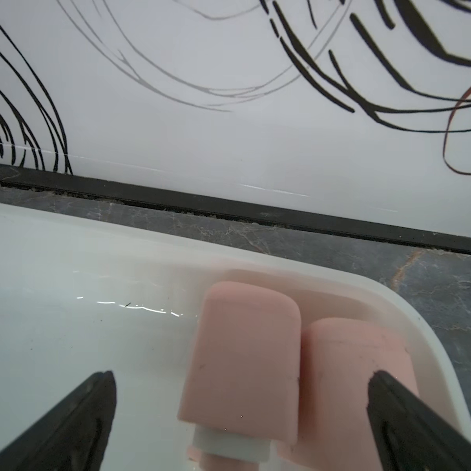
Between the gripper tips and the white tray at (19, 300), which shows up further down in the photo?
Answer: In the photo, the gripper tips appear further down.
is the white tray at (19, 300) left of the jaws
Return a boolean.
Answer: true
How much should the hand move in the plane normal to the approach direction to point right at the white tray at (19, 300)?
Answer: The gripper should go 158 mm left and 34 mm down.
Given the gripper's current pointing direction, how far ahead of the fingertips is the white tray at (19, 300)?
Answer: Still 83 mm.
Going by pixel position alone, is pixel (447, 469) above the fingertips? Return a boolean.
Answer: False.
